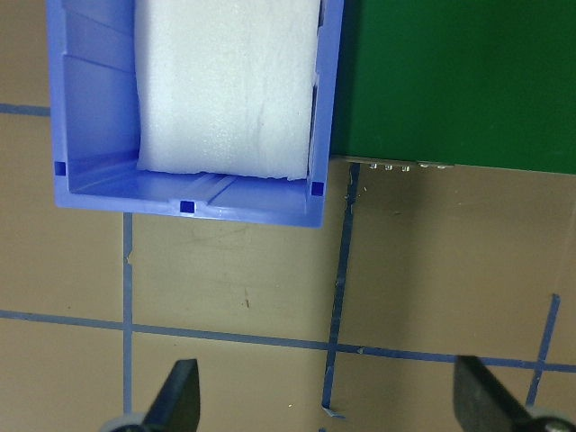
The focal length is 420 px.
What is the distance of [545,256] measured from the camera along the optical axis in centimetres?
45.0

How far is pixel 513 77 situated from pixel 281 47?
200 millimetres

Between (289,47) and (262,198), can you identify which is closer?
(262,198)

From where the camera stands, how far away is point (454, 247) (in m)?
0.452

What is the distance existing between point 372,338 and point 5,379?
450mm

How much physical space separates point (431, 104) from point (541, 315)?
0.286m

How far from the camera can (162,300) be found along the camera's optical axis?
18.85 inches

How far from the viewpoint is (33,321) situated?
1.613 feet

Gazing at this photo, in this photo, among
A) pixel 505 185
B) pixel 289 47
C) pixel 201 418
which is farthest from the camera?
pixel 201 418

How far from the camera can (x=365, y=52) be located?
34.3cm

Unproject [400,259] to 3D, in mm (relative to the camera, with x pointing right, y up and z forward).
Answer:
(120, -46, 457)

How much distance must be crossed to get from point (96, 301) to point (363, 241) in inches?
12.29

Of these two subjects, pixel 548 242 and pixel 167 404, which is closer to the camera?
pixel 167 404

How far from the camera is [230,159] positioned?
0.406m

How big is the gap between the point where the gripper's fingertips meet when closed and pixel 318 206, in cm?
16.1

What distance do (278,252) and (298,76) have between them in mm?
185

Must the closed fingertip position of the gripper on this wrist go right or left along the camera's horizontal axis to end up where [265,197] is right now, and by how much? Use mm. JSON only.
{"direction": "left", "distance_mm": 34}

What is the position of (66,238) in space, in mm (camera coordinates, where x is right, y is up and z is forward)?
(-251, -24, 466)

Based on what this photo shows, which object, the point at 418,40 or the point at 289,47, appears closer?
the point at 418,40

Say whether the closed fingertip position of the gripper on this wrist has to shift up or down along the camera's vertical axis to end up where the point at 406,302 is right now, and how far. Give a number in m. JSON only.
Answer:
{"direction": "down", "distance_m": 0.038}

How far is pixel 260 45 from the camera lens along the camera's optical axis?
38.0 cm

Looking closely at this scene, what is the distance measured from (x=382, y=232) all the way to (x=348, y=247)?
0.040 metres

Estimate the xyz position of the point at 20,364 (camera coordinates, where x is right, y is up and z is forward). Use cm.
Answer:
(-32.9, -17.8, 50.6)

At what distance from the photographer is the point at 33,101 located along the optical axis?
1.419 feet

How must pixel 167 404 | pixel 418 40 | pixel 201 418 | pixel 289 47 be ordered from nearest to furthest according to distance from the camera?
pixel 167 404, pixel 418 40, pixel 289 47, pixel 201 418

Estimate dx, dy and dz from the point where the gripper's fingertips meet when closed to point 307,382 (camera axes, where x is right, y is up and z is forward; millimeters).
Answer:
(8, -139, 336)

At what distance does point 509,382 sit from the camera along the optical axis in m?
0.487
